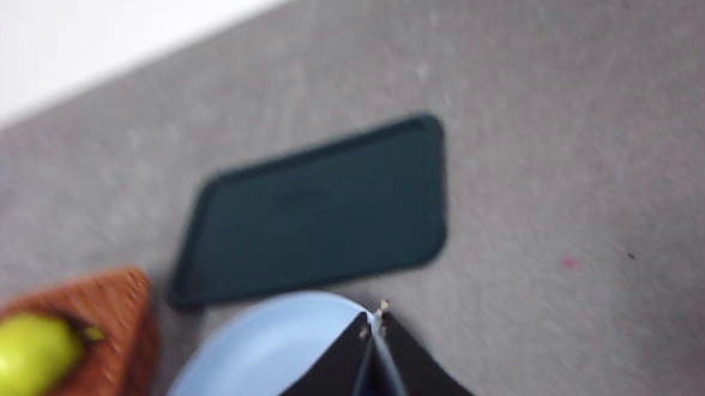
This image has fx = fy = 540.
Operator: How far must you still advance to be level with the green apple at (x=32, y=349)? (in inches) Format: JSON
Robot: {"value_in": 10.5}
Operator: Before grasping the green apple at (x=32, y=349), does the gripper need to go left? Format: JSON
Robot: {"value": true}
